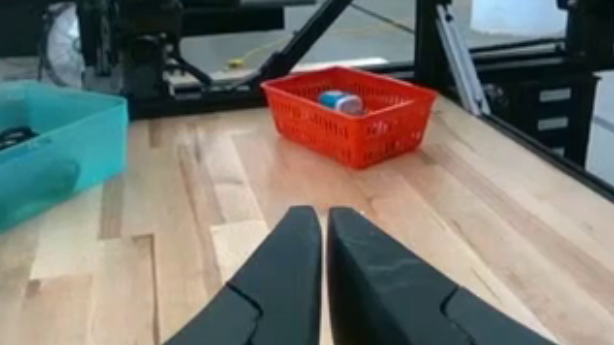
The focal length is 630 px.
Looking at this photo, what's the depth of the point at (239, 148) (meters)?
0.651 m or so.

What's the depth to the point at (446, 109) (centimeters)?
Around 74.3 cm.

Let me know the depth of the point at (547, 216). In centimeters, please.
I'd say 51.3 cm.

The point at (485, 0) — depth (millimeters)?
3587 mm, roughly.

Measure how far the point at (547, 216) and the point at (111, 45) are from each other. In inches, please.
The distance is about 19.1 in.

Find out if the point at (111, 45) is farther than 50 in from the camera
nope

